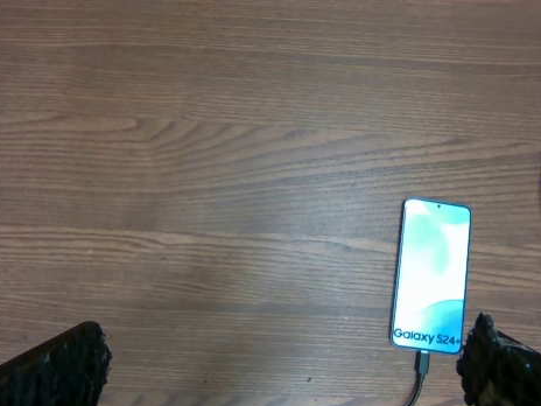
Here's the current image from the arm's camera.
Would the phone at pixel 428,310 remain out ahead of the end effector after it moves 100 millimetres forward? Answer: yes
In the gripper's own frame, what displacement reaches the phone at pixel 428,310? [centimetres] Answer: Move 14.3 centimetres to the right, 19.6 centimetres down and 23.8 centimetres forward.
